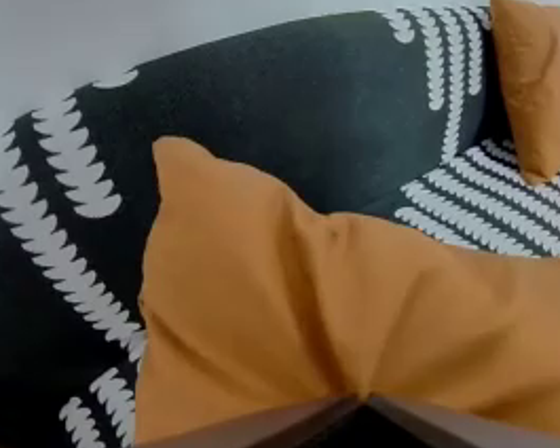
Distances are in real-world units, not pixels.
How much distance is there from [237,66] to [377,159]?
0.832 ft

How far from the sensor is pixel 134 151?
30.4 centimetres

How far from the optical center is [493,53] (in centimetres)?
49.9

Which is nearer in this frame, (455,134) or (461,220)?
(461,220)

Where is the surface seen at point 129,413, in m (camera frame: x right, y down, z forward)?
(-0.192, 0.223, 0.348)

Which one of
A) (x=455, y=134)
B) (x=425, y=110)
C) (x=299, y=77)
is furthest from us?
(x=455, y=134)

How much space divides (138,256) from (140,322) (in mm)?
95

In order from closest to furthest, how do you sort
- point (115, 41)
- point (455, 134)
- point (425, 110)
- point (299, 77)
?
point (115, 41) → point (299, 77) → point (425, 110) → point (455, 134)

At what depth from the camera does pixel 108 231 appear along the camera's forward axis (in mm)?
317

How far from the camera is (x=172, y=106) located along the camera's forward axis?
30.7 cm

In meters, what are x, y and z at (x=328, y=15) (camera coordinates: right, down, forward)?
(0.053, -0.279, 0.384)

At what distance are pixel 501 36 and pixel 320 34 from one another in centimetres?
37.4

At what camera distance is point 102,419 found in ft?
1.122

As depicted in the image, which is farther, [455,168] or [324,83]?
[455,168]

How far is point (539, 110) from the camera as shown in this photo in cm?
44.4

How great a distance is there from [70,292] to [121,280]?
0.055 metres

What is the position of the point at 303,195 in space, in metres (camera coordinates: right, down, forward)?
(0.030, -0.039, 0.430)

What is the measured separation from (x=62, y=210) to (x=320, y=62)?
1.041ft

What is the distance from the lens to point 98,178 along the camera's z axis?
29.5cm

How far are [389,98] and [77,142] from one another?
39.2 centimetres

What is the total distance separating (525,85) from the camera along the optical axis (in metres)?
0.450

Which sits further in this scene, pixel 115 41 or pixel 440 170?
pixel 440 170

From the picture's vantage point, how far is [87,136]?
0.919ft
